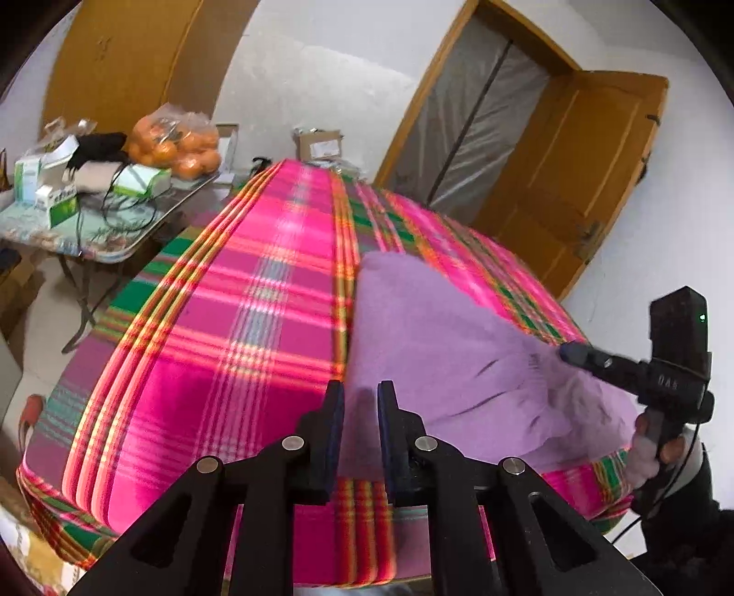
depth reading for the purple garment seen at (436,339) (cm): 20.0
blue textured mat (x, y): not found
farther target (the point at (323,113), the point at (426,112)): point at (426,112)
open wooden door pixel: (578,174)
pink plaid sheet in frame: yes
